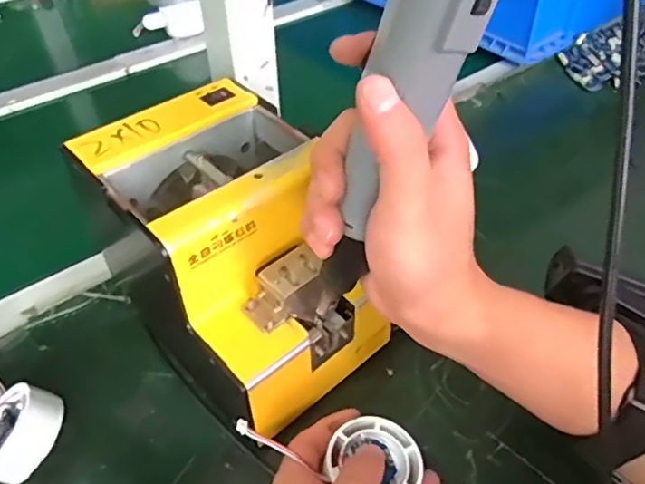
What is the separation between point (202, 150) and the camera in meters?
0.373

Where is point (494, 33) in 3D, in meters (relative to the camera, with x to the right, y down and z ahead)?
(0.225, -0.273, 0.716)

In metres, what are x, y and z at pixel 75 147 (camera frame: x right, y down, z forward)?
(-0.150, -0.057, 0.341)

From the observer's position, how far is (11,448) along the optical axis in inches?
12.91

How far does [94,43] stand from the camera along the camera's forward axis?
102.0cm

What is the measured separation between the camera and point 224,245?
1.019ft

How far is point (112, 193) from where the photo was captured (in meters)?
0.319

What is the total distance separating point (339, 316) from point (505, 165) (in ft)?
1.033

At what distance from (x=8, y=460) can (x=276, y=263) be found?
0.193 metres

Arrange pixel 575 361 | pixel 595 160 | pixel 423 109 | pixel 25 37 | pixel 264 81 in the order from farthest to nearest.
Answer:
pixel 25 37 > pixel 595 160 > pixel 264 81 > pixel 575 361 > pixel 423 109

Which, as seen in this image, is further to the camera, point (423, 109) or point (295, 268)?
point (295, 268)

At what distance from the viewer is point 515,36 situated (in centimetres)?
69.7

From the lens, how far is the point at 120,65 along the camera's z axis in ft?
2.449

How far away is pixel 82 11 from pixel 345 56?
925 millimetres

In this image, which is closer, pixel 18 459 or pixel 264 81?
pixel 18 459

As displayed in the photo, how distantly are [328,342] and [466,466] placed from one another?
11.8 centimetres

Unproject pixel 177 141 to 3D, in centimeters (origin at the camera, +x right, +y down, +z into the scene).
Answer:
(-9.2, -6.4, 35.5)

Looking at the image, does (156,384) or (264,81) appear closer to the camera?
(156,384)

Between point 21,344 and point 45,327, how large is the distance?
20 millimetres

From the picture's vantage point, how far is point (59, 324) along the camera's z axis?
0.427 metres

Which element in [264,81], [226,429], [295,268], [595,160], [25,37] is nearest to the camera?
[295,268]

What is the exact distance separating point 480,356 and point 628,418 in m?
0.076

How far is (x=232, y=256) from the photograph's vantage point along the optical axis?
341 millimetres
